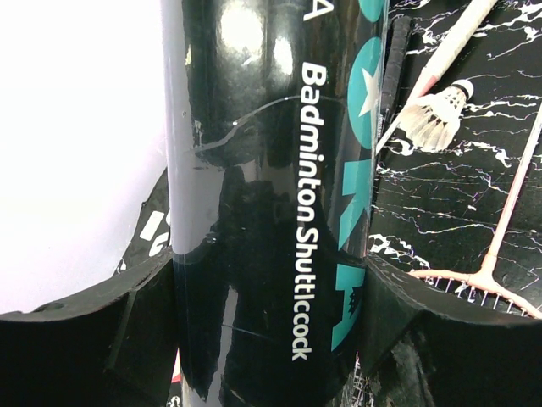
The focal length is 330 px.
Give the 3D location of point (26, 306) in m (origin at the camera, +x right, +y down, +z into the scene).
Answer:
(-0.448, 0.182, 0.596)

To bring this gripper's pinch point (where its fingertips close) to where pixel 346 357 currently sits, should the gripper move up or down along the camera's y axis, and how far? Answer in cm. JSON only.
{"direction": "down", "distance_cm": 3.0}

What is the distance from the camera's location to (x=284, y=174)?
84 millimetres

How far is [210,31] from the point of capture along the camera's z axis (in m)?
0.08

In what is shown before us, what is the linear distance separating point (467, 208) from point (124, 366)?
1.146ft

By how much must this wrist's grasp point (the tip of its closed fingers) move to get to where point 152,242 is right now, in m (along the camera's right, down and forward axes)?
(-0.228, 0.050, 0.482)

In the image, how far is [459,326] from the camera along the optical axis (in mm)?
60

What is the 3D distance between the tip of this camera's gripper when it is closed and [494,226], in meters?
0.27

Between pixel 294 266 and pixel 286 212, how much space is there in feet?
0.05

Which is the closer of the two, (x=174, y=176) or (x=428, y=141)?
(x=174, y=176)

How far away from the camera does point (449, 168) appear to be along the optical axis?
1.196ft

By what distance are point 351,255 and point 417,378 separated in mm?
35

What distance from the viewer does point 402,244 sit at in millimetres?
360

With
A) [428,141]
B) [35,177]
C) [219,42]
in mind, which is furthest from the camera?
[35,177]

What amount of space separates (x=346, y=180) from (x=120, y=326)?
0.228ft

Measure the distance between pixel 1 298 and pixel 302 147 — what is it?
27.49 inches

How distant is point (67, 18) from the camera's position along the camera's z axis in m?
0.56

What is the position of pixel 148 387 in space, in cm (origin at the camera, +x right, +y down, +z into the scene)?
(-3.8, 5.5, 10.0)

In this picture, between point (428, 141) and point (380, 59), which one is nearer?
point (380, 59)

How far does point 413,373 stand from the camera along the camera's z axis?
7.9cm

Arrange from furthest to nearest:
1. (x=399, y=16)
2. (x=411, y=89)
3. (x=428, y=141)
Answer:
(x=399, y=16)
(x=411, y=89)
(x=428, y=141)

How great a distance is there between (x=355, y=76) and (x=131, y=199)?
0.70m

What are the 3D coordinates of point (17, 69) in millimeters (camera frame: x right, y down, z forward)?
(-406, -219, 520)

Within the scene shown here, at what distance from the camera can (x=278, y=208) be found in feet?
0.28

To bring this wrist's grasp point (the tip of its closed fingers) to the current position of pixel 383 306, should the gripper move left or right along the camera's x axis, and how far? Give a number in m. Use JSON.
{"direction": "right", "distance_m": 0.035}

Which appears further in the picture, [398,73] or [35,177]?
[35,177]

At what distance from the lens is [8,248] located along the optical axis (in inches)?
21.90
